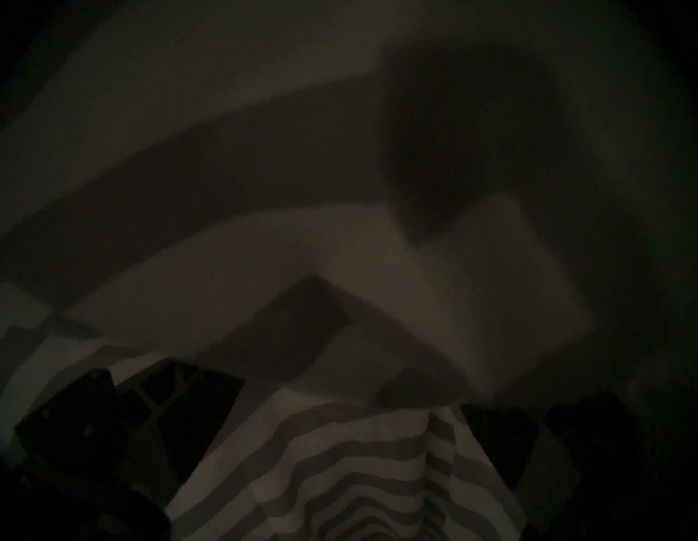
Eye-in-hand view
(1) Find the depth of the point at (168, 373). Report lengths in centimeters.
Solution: 7.2
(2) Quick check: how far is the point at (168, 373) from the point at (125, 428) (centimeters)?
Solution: 2.4
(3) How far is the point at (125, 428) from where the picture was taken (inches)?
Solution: 1.9
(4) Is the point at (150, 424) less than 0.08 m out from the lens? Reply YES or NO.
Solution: YES.
